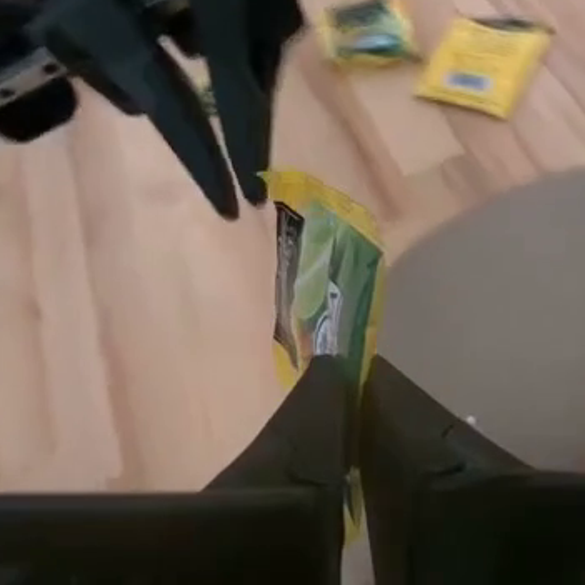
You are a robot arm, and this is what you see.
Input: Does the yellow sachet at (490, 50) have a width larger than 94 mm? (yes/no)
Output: No
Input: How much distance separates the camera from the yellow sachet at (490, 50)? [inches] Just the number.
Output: 14.2
